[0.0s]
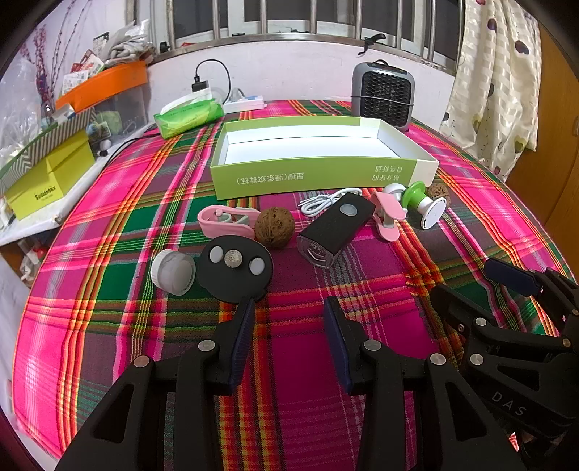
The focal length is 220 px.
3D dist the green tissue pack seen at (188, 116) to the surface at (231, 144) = 168 mm
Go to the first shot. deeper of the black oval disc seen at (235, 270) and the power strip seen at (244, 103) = The power strip
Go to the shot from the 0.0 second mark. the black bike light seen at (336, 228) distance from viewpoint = 142 mm
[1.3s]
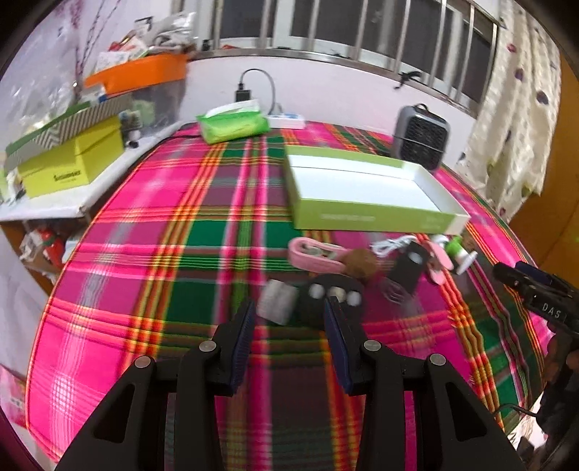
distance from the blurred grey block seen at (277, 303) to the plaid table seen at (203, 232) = 114 mm
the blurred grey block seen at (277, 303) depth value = 135 mm
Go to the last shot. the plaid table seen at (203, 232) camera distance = 204 mm
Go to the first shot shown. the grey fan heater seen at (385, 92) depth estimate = 294 mm
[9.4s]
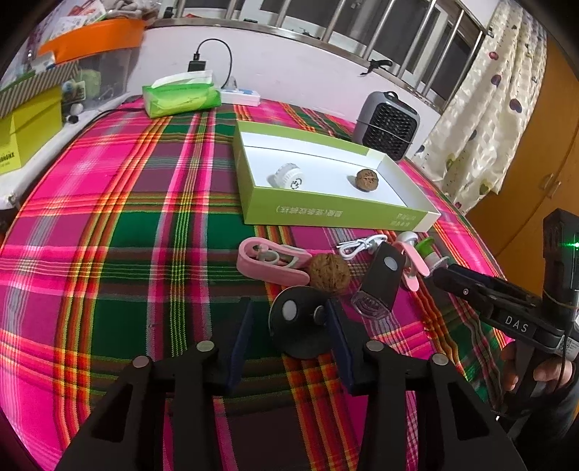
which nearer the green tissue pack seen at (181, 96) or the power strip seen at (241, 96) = The green tissue pack
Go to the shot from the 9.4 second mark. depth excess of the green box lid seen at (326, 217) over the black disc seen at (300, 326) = 76 mm
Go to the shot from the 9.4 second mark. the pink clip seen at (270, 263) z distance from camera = 137 mm
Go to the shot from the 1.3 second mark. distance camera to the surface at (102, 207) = 220 mm
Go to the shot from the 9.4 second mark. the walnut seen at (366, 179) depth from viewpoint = 255 mm
